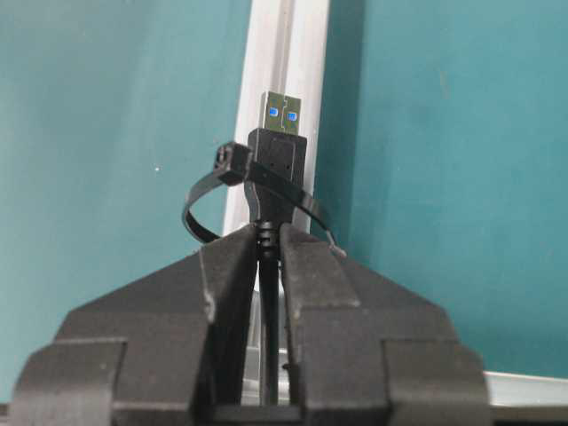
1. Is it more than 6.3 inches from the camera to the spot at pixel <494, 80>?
Yes
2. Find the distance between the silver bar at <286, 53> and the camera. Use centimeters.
22.6
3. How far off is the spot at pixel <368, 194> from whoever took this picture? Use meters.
0.242
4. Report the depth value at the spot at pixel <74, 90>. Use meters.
0.240
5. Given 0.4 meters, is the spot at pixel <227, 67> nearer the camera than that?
Yes
